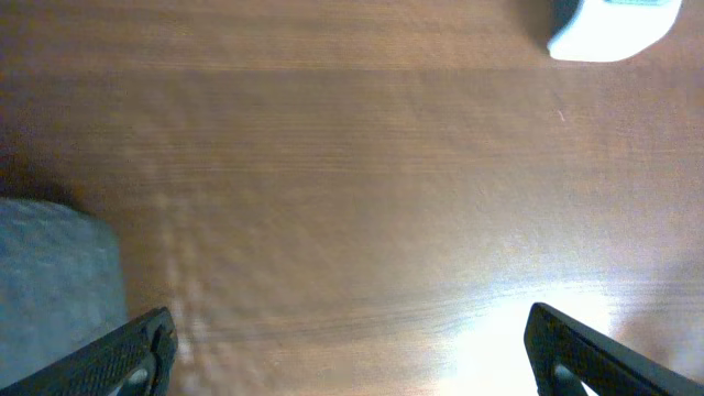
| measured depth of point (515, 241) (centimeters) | 38.2 |
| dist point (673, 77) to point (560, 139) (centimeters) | 15.1 |
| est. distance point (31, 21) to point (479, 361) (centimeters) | 55.6 |
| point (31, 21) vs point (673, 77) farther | point (673, 77) |
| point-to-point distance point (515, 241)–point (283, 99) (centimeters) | 28.4 |
